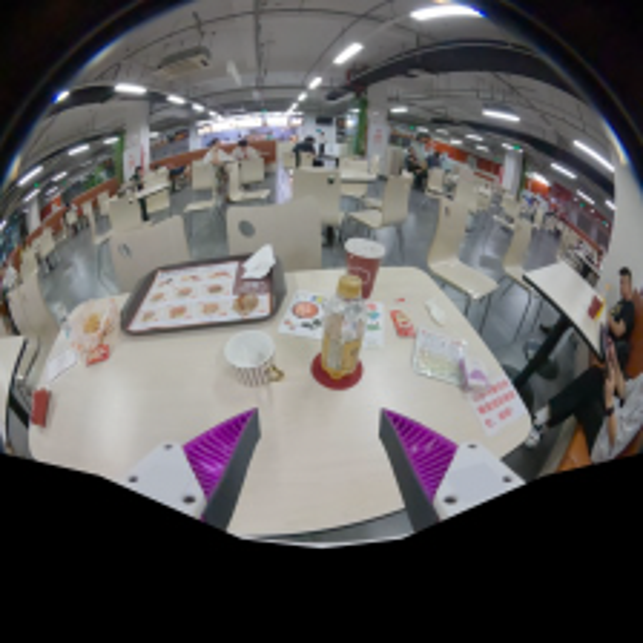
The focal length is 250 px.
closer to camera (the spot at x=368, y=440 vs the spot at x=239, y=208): The spot at x=368, y=440
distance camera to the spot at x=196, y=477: 71 mm
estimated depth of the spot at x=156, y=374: 387 mm
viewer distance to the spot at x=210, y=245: 2588 mm
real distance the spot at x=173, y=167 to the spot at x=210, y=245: 4710 mm
